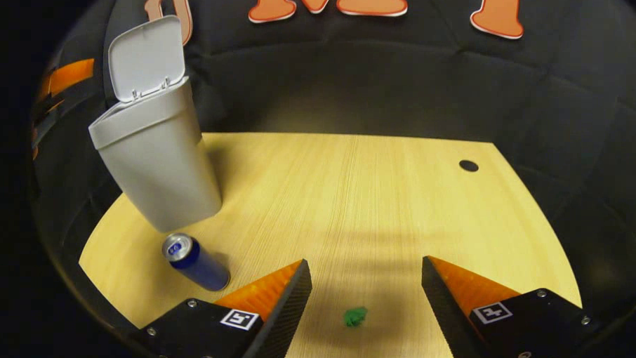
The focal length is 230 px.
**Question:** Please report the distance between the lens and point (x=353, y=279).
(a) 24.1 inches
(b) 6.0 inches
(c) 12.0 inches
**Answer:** c

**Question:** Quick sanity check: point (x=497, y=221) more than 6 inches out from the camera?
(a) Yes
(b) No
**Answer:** a

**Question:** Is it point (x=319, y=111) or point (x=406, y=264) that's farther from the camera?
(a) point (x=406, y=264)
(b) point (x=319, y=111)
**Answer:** b

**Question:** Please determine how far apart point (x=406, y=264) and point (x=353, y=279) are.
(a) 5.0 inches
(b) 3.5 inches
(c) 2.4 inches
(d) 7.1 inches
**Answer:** b

